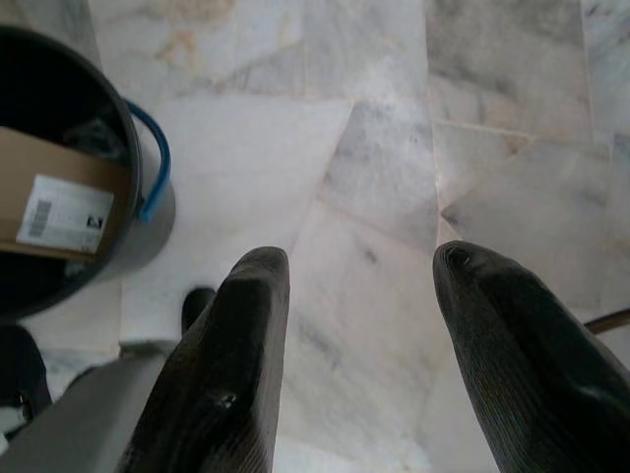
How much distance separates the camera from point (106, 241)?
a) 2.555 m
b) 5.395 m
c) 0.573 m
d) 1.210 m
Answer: c
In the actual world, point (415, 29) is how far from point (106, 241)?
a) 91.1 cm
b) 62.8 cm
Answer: b
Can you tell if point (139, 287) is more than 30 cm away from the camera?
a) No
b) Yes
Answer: b
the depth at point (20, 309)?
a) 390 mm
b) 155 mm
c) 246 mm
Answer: a
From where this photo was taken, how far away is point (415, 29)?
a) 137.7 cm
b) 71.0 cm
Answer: b
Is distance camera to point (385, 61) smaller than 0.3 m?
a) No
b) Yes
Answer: a
